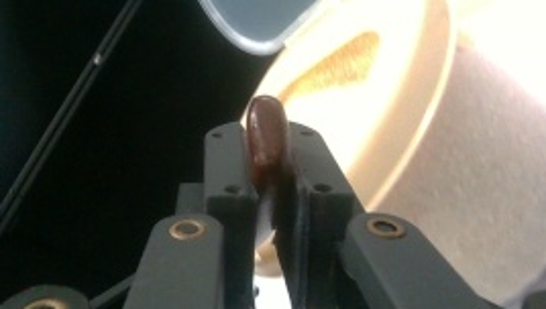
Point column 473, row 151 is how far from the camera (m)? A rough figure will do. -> 0.21 m
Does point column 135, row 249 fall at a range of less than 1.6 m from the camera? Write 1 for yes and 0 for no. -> 1
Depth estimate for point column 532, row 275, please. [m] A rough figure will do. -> 0.24 m
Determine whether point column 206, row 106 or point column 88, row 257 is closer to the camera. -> point column 88, row 257
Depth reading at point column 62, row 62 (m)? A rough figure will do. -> 1.22 m
